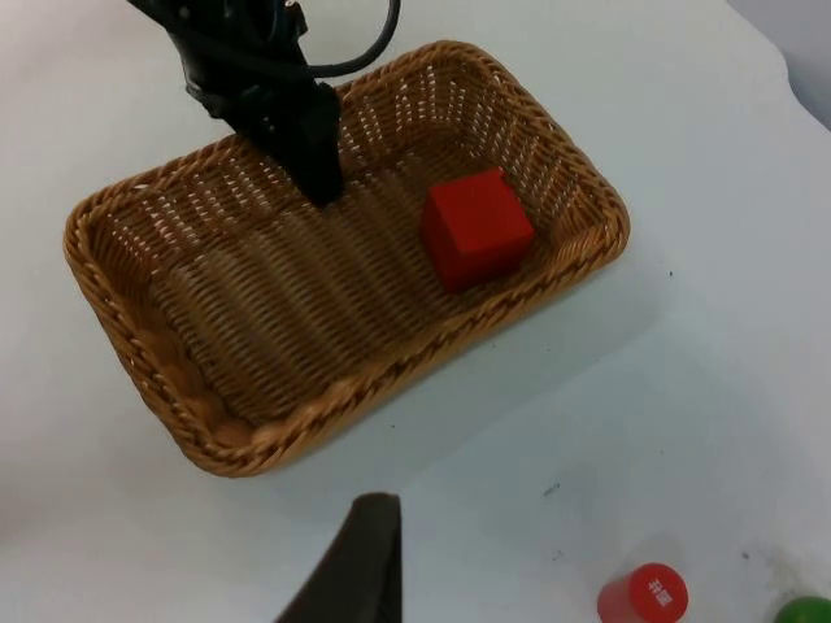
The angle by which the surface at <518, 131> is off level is 75°.
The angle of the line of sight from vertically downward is 29°.
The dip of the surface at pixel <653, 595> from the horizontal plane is 4°.
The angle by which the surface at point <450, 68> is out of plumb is 20°.
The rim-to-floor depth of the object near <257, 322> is 5.3 centimeters.
